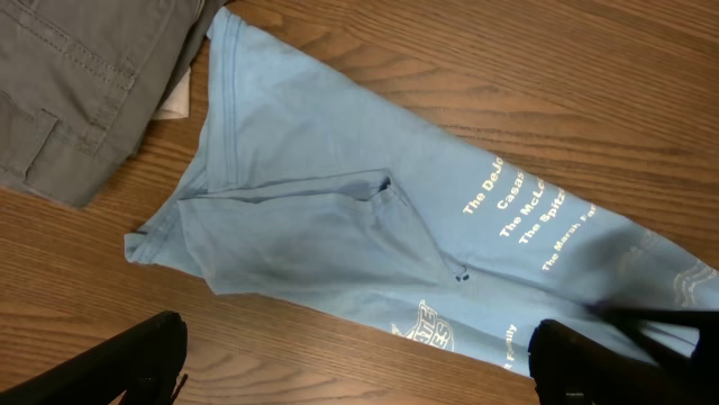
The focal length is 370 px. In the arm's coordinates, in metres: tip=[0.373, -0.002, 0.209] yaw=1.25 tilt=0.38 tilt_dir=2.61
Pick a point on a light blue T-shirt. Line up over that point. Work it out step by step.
Light blue T-shirt: pixel (338, 212)
Where the gripper would land: (338, 223)
Offset right in the image ≈ 0.000 m
Offset up in the image ≈ 0.009 m
Image right, in the arm's axes = (cos(yaw), sin(yaw)) = (cos(1.25), sin(1.25)) = (0.315, 0.949)
Image up, in the arm's axes = (-sin(yaw), cos(yaw)) = (-0.949, 0.315)
Move = offset right × image right + offset up × image up = 0.000 × (0.315, 0.949) + 0.009 × (-0.949, 0.315) = (-0.009, 0.003) m
Goal = tip + move = (0.373, -0.002) + (-0.009, 0.003) = (0.364, 0.001) m
Length of the move = √((-0.009)² + 0.003²) = 0.009 m
Lined up before moving (within 0.02 m)? 0.009 < 0.02, so yes
